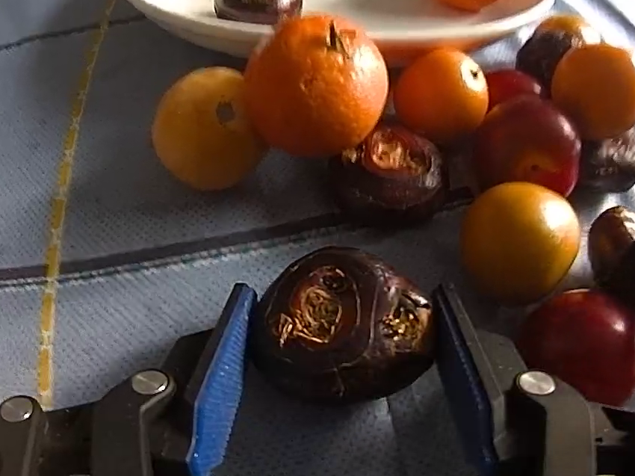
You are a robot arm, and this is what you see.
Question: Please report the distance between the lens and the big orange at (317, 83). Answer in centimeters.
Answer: 12.5

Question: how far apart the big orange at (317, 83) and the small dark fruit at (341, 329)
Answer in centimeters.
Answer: 6.6

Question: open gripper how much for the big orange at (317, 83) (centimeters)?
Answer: 4.3

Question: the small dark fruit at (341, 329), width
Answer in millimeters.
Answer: 44

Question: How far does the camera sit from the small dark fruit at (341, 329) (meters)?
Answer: 0.104

